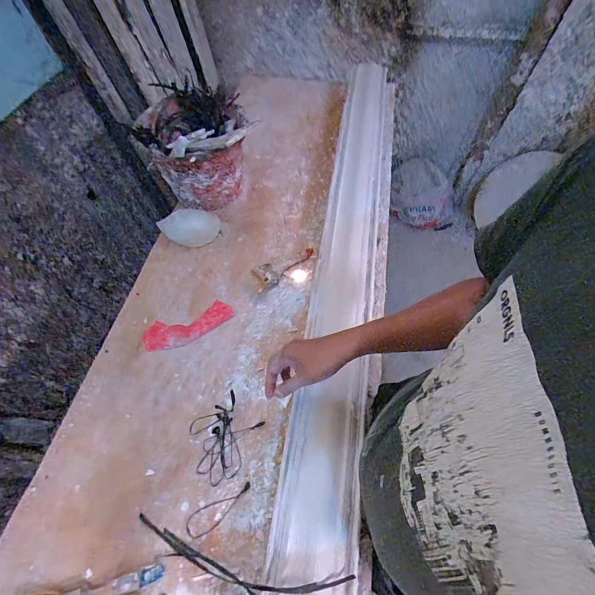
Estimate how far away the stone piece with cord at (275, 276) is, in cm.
79.8
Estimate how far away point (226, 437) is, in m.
0.609
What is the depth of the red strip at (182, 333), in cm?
74.0
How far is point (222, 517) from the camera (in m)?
0.550
